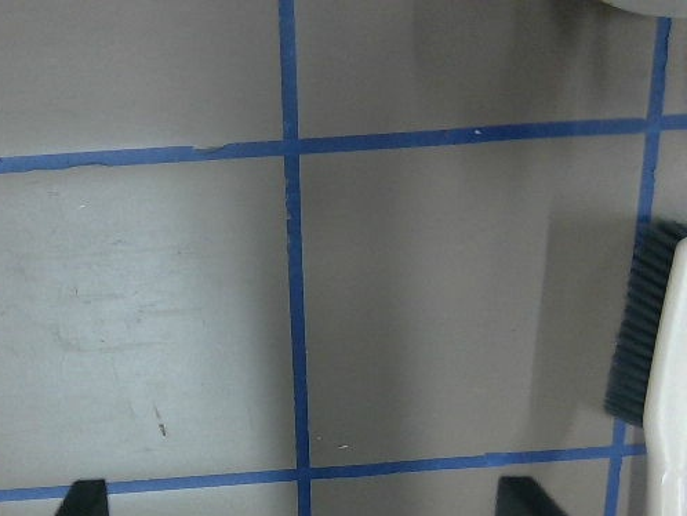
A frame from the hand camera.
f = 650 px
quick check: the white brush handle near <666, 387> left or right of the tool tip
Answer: Right
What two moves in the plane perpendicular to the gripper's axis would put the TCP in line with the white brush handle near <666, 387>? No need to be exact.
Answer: 25 cm to the right and 5 cm down
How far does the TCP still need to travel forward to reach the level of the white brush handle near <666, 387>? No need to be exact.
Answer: Roughly 26 cm
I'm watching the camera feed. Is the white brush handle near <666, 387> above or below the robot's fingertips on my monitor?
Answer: Above
